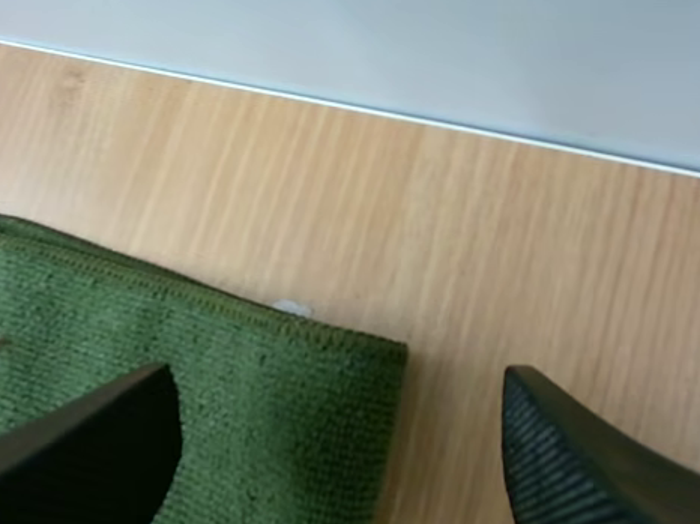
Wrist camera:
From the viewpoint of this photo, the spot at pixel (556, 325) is 13.3 centimeters away.
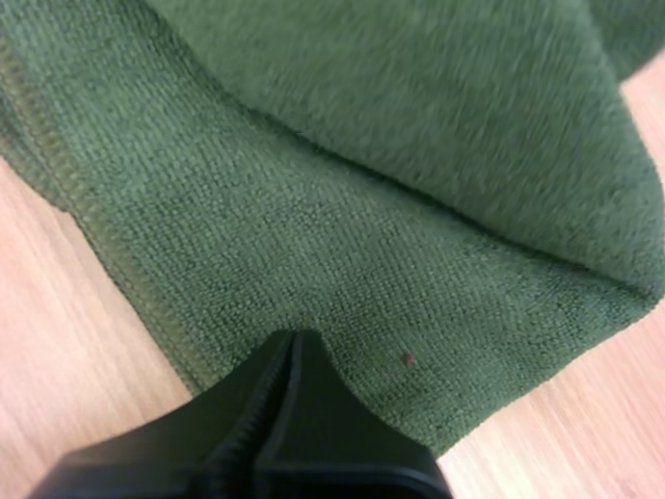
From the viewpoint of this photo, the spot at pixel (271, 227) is 12.1 centimeters away.
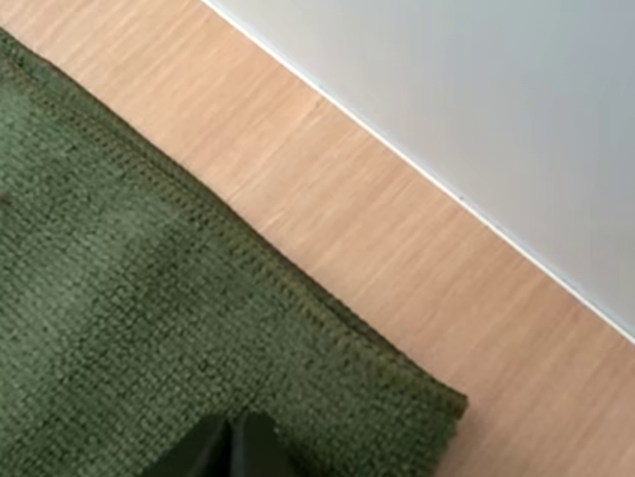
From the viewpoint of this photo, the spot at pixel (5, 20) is 17.2 centimeters away.
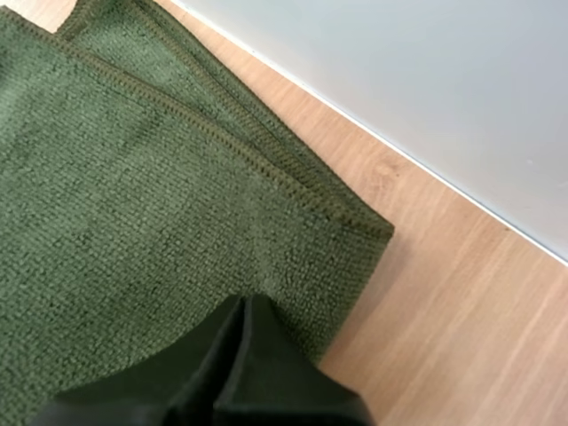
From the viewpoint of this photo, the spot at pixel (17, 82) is 15.0 centimeters away.
